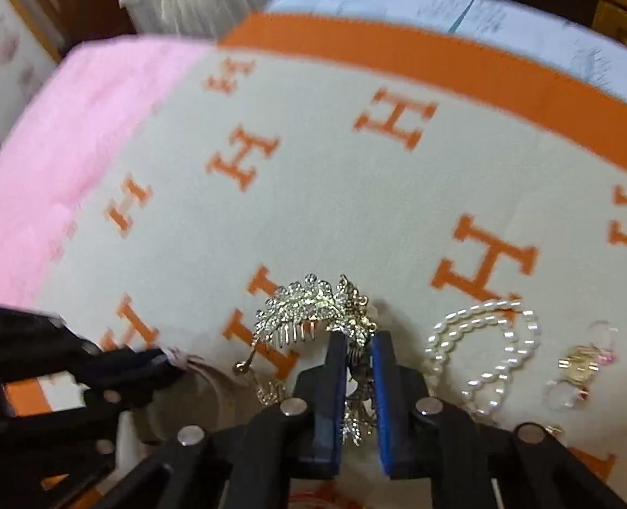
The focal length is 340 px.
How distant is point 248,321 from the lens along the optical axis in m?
0.176

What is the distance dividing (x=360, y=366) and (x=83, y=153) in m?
0.769

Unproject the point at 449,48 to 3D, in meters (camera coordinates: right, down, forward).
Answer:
(0.105, -0.169, 0.218)

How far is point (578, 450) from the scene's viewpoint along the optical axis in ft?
0.325

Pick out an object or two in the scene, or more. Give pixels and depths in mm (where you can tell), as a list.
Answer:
- silver rhinestone hair comb (311,307): 128 mm
- pearl necklace (489,348)

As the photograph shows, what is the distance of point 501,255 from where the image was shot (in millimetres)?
148

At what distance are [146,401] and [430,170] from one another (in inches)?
7.86

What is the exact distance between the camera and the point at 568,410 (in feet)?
0.357

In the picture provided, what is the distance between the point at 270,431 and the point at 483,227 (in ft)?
0.469

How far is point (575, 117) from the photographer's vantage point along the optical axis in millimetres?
163

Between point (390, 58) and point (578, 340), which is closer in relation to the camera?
point (578, 340)

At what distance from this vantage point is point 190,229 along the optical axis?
0.704 ft

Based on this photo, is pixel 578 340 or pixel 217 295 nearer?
pixel 578 340

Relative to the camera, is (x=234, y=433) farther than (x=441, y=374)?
No

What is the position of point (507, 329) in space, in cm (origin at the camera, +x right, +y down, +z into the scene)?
(9.0, 3.6, 13.4)

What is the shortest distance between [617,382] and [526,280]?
0.250ft

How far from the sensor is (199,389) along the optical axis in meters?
0.169

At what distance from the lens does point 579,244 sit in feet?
0.445
